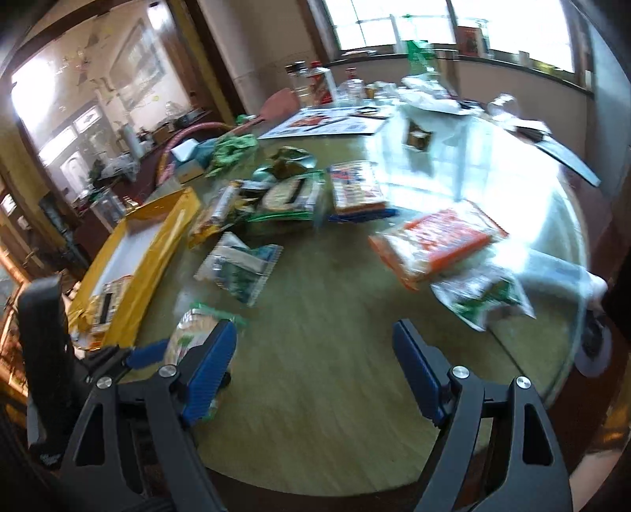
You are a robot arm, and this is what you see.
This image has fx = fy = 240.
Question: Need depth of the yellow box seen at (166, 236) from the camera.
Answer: 31.4 centimeters from the camera.

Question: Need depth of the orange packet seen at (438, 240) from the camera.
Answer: 18.9 centimeters from the camera.

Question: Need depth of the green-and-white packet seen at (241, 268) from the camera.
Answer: 22.9 centimeters from the camera.

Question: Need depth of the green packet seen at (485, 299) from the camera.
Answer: 14.6 centimeters from the camera.

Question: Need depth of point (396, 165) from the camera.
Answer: 33.5 centimeters from the camera.

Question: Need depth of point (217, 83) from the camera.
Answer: 141.1 centimeters from the camera.

